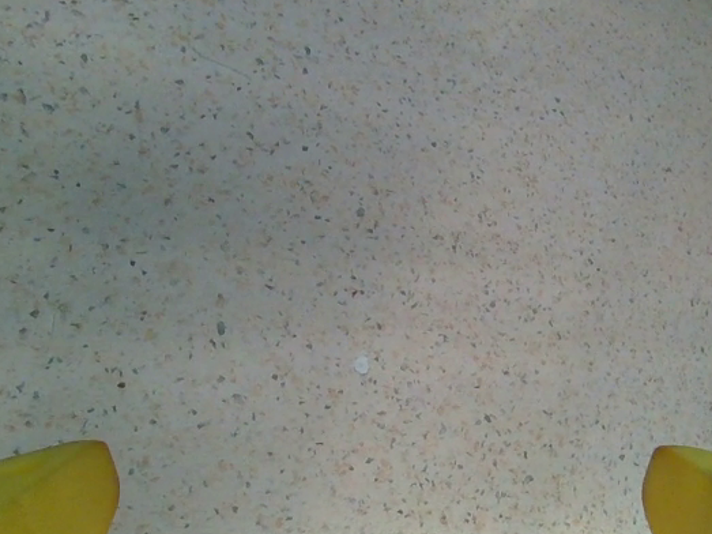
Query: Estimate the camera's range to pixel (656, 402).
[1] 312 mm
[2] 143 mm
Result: [1]
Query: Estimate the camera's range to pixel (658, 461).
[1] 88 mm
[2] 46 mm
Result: [1]
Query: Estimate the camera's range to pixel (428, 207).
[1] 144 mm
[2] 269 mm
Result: [2]
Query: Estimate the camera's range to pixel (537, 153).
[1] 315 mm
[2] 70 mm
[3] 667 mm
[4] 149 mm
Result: [1]
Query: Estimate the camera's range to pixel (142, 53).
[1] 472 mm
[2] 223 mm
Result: [2]
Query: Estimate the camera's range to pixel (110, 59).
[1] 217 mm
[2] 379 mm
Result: [1]
